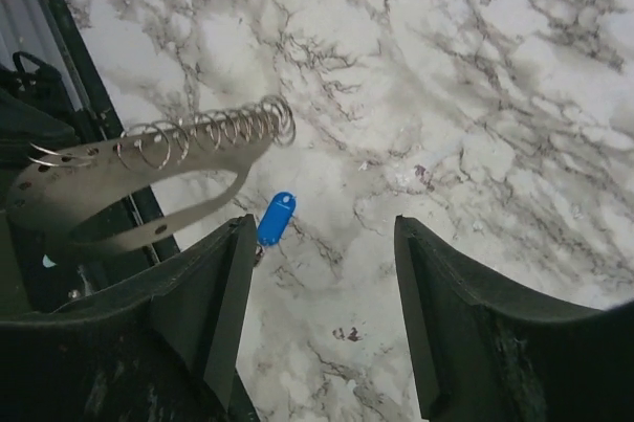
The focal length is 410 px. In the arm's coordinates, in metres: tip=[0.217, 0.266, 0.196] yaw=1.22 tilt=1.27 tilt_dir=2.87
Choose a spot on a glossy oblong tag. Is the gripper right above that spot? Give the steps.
Glossy oblong tag: at (280, 209)
Spot straight below the gripper: (388, 287)
Error right in the image ≈ -0.088 m
Error up in the image ≈ 0.067 m
Image right, in the arm's axes = (cos(yaw), sin(yaw)) = (cos(1.22), sin(1.22)) = (0.344, 0.939)
Image up, in the arm's axes = (-sin(yaw), cos(yaw)) = (-0.939, 0.344)
Move = error right × image right + error up × image up = -0.088 × (0.344, 0.939) + 0.067 × (-0.939, 0.344) = (-0.093, -0.060) m
Goal = tip + move = (0.217, 0.266) + (-0.093, -0.060) = (0.124, 0.206) m
Length of the move = √((-0.093)² + (-0.060)²) = 0.111 m
Lined up (within 0.02 m)? 0.111 ≥ 0.02, so no
